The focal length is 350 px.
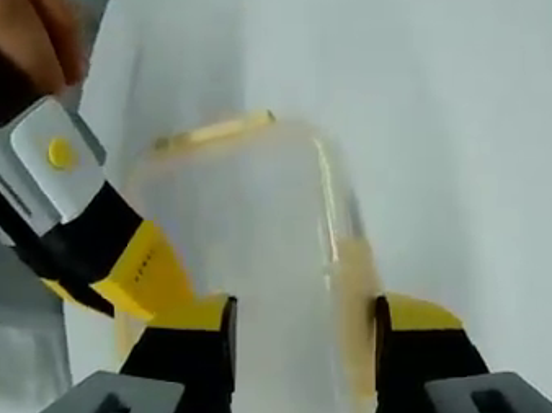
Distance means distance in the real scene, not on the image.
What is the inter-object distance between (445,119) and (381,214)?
7.1cm

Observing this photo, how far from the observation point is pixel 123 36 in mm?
312

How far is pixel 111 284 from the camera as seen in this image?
9.3cm

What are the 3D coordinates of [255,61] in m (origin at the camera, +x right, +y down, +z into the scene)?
(-0.016, -0.108, 0.244)

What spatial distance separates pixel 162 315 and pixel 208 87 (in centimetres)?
19.9

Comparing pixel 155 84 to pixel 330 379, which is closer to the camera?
pixel 330 379

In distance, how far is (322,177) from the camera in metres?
0.21

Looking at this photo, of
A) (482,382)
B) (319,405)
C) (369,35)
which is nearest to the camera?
(482,382)

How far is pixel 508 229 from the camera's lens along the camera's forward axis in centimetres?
16.6

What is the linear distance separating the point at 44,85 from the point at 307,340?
0.18 metres

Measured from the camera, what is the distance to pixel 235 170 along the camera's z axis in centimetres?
22.9

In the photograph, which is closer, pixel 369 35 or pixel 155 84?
pixel 369 35

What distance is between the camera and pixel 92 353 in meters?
0.24

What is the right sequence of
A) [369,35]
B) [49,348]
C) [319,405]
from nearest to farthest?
[319,405] < [369,35] < [49,348]

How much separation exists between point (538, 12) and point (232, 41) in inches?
9.84

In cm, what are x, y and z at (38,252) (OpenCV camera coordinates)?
(-10.6, 2.5, 12.9)

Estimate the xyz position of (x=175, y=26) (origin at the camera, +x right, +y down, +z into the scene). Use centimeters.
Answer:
(-9.8, -16.5, 28.5)

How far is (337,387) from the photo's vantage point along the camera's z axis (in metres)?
0.18

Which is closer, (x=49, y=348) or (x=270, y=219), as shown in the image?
(x=270, y=219)

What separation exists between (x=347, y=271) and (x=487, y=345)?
0.10m

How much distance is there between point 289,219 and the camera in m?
0.21

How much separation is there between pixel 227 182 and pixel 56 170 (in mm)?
157

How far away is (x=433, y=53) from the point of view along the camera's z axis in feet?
0.65
